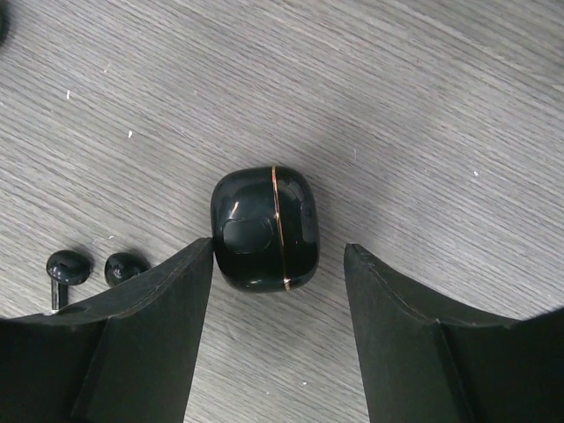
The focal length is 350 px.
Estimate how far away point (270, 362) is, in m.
0.164
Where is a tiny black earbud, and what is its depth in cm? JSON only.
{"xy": [122, 266], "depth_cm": 15.3}
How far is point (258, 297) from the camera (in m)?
0.162
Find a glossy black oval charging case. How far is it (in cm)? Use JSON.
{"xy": [265, 228], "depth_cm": 13.2}
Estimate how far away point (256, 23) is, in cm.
15.4
